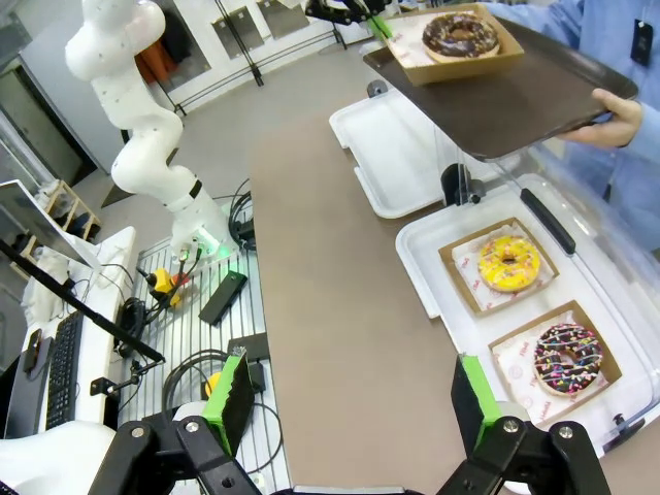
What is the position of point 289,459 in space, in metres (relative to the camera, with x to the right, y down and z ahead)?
(-0.059, 0.288, 0.472)

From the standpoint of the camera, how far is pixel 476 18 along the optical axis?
35.2 cm

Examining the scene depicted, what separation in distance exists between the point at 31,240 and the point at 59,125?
7.556ft

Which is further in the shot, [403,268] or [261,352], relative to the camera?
[261,352]

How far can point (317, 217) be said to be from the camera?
75.9 centimetres

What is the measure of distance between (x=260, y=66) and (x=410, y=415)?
4.03 meters

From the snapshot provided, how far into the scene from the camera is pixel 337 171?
2.719 feet

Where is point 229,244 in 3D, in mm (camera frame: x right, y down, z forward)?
(-280, -29, 1008)

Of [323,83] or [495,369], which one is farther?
[323,83]

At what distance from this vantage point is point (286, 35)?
11.507 ft

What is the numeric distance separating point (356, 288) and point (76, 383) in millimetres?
809

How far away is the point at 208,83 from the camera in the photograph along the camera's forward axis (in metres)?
3.65

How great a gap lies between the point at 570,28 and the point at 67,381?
5.021ft

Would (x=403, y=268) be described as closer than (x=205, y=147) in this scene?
Yes

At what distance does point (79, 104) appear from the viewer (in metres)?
3.02

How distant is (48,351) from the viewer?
2.999 ft

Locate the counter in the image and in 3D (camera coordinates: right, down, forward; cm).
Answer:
(330, 268), at (0.0, 2.3, 66.1)

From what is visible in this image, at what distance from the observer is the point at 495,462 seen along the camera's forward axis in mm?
75
